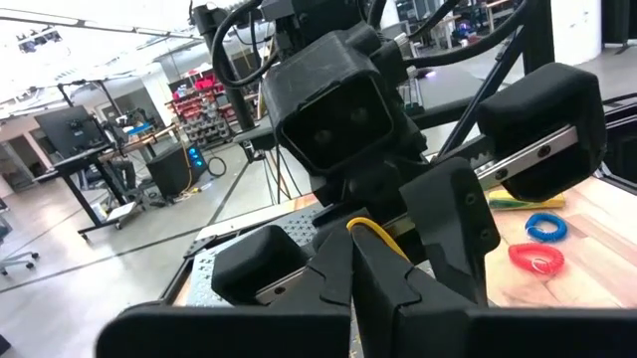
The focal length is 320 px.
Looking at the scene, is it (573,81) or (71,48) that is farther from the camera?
(71,48)

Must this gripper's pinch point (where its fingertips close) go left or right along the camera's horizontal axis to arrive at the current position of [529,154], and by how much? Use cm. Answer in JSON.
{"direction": "right", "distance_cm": 8.2}

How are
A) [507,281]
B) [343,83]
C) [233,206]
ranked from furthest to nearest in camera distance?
1. [233,206]
2. [507,281]
3. [343,83]

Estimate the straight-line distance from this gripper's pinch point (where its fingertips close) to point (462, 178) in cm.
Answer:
5.0

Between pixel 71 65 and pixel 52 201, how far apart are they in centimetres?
218.6

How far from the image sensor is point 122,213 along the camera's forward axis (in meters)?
4.012

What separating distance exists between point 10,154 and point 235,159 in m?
3.288

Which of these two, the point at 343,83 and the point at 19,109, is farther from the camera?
the point at 19,109

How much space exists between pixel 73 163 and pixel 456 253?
175.59 inches

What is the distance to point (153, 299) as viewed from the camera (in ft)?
7.482

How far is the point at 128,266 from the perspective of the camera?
2.929 m

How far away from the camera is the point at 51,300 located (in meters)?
2.793

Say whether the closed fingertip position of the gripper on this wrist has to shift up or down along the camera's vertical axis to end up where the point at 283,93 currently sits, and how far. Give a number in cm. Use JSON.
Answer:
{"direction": "up", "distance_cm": 5.6}

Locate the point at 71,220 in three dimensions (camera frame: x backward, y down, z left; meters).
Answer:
(-4.810, 0.581, 3.776)

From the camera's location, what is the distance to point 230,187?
402.2 cm

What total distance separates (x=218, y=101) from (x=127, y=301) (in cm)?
389.4

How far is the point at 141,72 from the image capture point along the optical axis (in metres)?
4.992

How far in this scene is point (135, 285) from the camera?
2.557 m

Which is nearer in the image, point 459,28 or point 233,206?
point 233,206

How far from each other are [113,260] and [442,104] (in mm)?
3429

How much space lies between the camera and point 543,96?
0.129 metres

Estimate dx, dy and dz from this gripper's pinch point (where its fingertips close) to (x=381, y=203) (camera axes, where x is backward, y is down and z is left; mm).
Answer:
(-44, -9, -19)

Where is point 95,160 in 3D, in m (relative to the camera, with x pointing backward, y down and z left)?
(-3.741, -0.249, 2.652)

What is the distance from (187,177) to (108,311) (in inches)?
94.35

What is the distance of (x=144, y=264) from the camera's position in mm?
2862

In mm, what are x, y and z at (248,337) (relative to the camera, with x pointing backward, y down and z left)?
(-35, 17, 8)

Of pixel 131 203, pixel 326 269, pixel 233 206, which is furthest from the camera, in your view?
pixel 131 203
